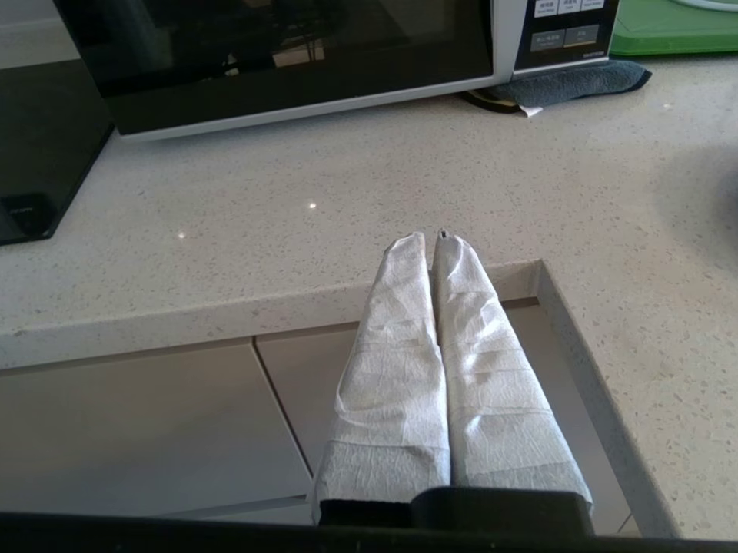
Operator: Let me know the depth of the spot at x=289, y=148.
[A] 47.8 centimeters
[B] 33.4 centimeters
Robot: A
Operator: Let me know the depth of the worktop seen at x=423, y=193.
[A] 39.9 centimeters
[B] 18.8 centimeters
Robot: A
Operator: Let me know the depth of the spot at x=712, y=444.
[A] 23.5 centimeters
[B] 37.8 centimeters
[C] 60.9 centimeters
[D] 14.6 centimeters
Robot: A
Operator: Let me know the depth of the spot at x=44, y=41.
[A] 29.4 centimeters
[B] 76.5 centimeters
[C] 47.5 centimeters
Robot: B
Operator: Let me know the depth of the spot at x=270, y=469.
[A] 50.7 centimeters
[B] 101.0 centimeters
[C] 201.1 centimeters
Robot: A
